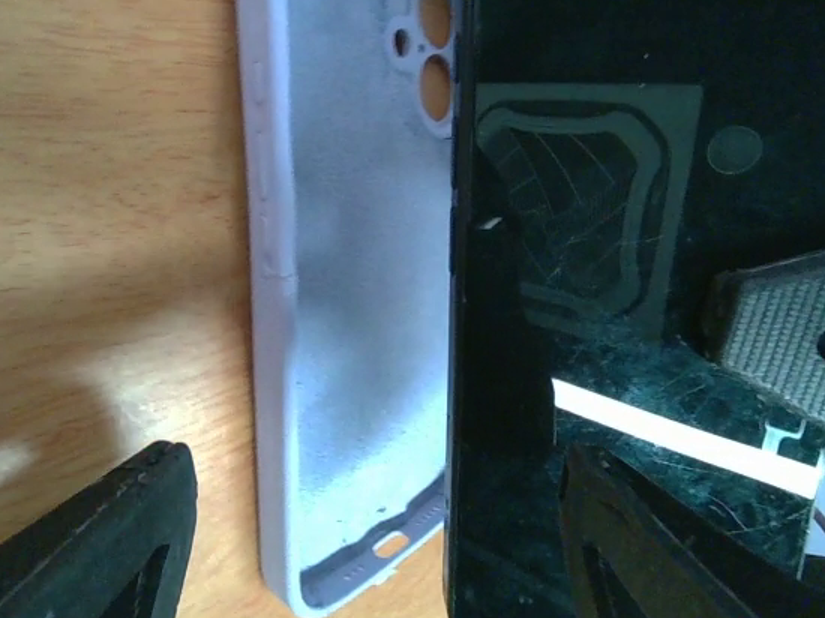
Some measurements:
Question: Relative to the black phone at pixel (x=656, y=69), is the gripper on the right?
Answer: no

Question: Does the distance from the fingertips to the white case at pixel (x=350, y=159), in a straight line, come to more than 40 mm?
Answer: yes

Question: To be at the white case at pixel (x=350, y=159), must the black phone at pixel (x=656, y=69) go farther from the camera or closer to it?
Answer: farther

